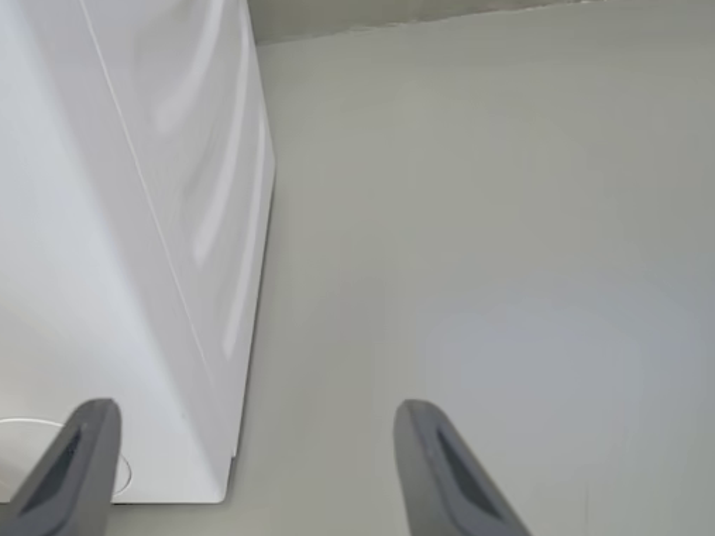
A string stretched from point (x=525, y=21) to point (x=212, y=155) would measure 58.6 centimetres.
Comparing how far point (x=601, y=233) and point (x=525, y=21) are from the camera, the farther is point (x=525, y=21).
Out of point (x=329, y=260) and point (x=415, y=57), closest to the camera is point (x=329, y=260).
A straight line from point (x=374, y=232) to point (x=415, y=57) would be 31.9 centimetres long.
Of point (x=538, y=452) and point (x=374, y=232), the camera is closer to point (x=538, y=452).
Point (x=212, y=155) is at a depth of 45.4 centimetres.
